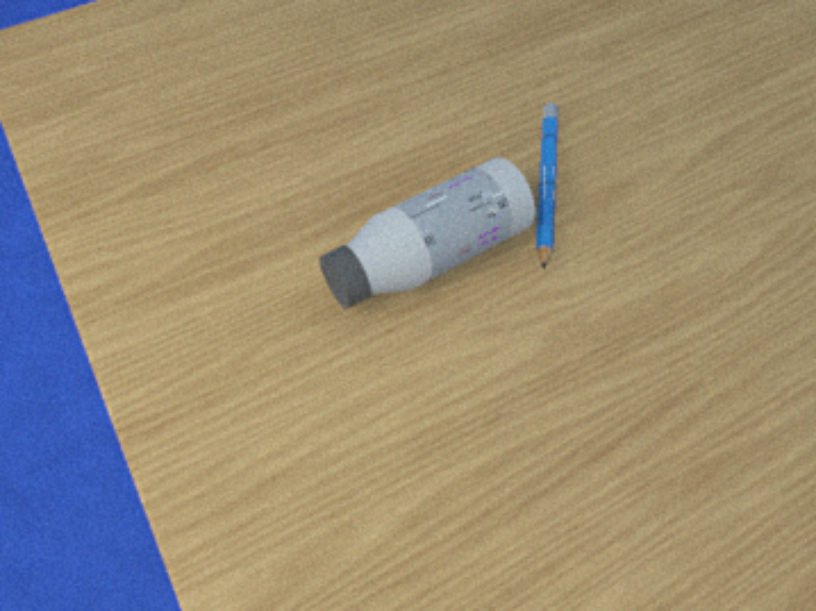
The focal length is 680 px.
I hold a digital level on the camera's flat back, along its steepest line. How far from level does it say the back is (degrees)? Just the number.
32

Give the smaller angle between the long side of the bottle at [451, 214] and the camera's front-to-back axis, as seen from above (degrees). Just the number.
54

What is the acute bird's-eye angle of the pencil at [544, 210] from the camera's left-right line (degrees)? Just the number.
82

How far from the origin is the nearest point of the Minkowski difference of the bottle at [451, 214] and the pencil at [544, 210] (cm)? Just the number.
0.8

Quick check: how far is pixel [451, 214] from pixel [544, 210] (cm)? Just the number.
7.3

